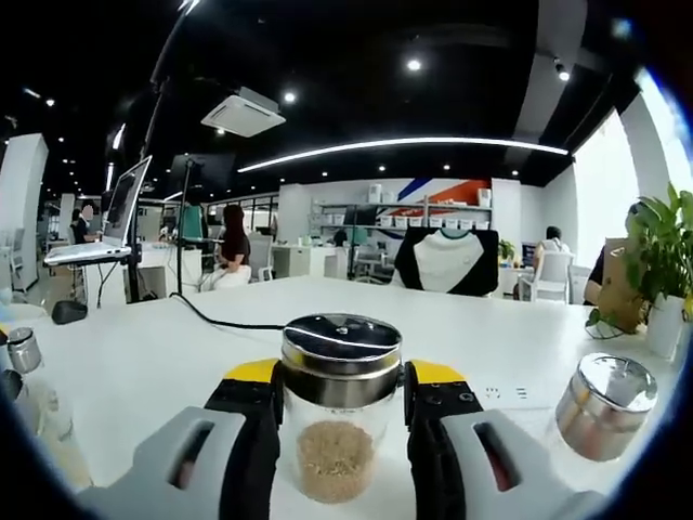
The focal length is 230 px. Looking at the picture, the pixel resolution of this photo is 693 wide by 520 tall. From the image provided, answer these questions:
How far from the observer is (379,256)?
4.46 m

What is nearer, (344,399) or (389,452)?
(344,399)

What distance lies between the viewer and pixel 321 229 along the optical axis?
571.2cm

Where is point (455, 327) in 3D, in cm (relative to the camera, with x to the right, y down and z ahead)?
(23.0, 14.1, 41.7)

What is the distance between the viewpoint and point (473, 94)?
6.606ft

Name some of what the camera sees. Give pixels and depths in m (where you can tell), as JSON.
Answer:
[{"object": "white power strip", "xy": [509, 392], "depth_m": 0.182}, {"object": "stand", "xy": [133, 258]}, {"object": "potted plant", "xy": [662, 260]}]

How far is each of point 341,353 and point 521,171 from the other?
18.004ft

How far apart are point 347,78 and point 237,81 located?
1393 mm

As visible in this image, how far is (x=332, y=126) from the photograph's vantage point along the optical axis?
137.40 inches

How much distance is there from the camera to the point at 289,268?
336.3 centimetres

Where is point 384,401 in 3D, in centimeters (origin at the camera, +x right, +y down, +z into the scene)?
(1.9, 6.5, 8.9)

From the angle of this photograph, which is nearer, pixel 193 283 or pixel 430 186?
pixel 193 283

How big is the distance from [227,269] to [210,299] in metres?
1.62

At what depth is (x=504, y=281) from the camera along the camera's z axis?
199.6 cm

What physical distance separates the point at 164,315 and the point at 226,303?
16.4 cm

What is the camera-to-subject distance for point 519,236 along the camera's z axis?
3582 millimetres

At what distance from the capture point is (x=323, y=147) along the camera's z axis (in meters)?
3.79

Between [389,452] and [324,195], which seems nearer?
[389,452]
